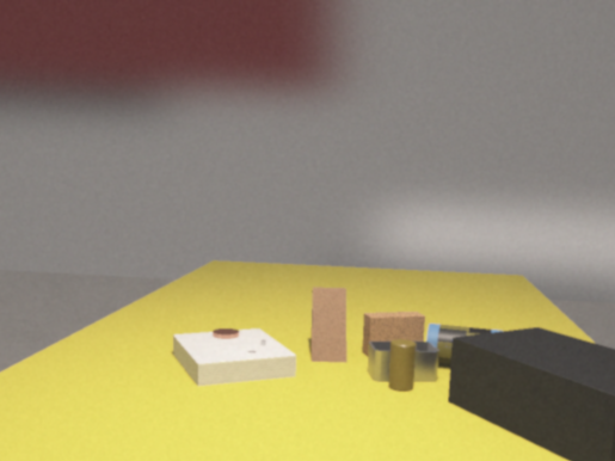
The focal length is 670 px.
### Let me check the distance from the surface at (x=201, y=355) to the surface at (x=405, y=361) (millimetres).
266 mm

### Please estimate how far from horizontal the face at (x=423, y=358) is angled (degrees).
90 deg

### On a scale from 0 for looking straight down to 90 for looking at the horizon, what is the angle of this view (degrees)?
84 deg

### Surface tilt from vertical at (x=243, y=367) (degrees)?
0 deg

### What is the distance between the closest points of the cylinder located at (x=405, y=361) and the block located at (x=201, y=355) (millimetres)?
124 mm

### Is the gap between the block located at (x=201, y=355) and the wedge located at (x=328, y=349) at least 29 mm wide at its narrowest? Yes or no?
Yes

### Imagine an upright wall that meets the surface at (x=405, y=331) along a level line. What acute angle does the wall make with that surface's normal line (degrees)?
90 deg

